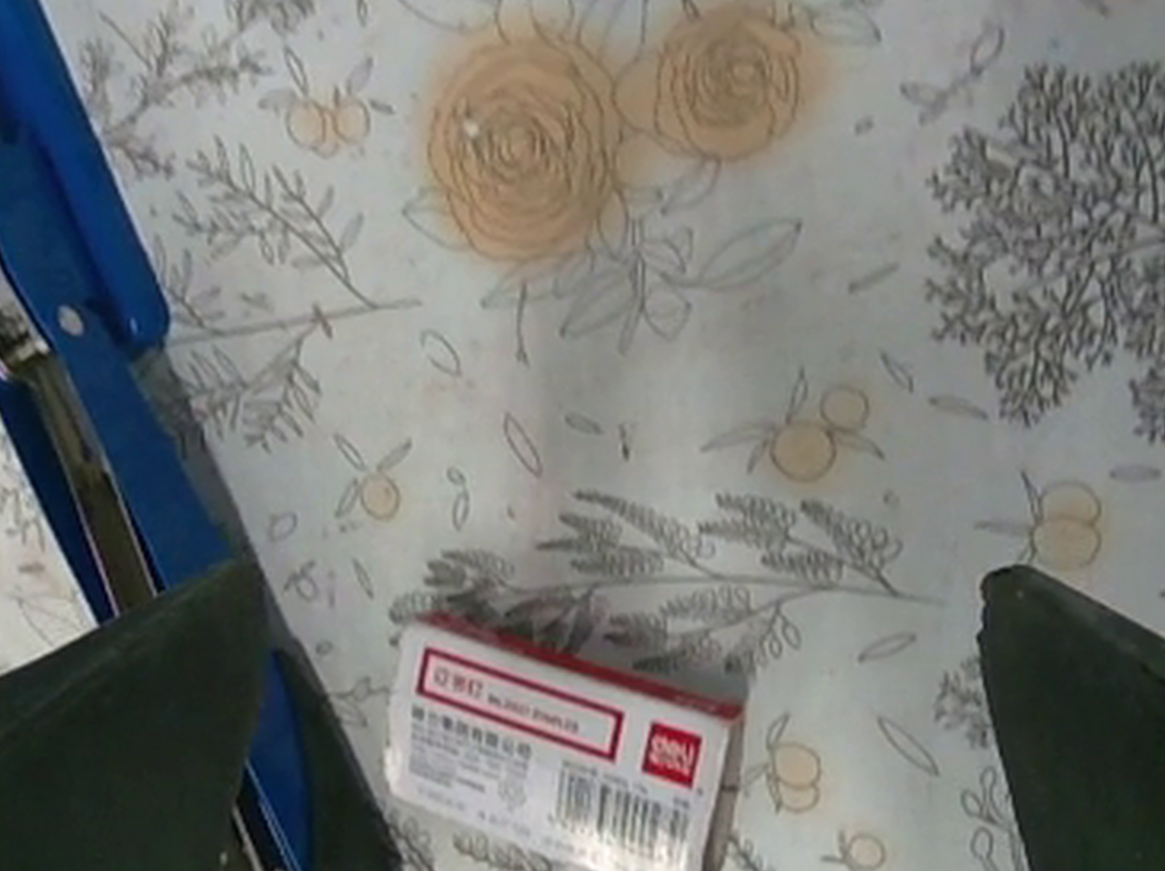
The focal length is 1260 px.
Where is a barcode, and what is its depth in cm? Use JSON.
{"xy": [598, 805], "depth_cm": 23.0}
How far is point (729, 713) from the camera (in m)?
0.224
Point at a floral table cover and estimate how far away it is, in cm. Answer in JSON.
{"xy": [767, 151], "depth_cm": 22.1}
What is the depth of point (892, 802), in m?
0.230
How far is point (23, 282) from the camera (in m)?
0.248
